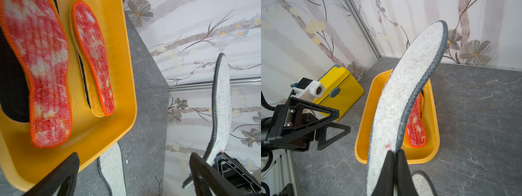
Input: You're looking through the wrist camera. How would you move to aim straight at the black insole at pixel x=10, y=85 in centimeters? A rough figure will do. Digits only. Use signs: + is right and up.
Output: -17, +3
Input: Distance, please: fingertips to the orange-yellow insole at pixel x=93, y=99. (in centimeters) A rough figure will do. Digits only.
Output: 18
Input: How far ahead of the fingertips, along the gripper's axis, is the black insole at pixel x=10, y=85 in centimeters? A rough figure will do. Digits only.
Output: 8
